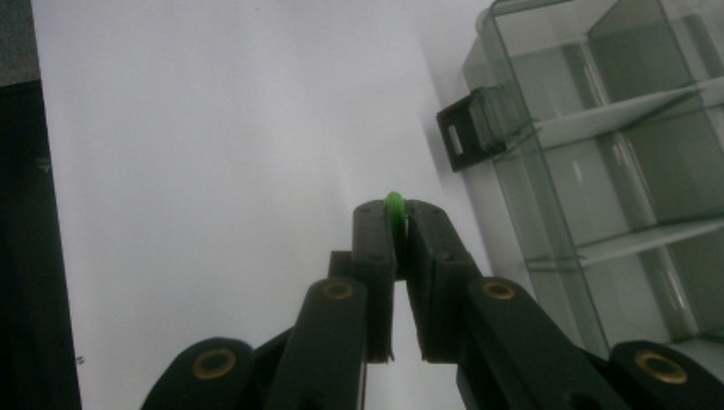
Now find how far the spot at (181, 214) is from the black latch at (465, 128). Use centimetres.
12.6
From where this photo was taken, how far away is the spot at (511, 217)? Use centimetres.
16.1
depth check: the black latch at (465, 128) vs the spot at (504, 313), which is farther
black latch at (465, 128)
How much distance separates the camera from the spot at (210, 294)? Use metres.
0.156
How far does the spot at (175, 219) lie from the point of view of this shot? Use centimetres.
16.1
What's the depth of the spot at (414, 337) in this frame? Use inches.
6.1
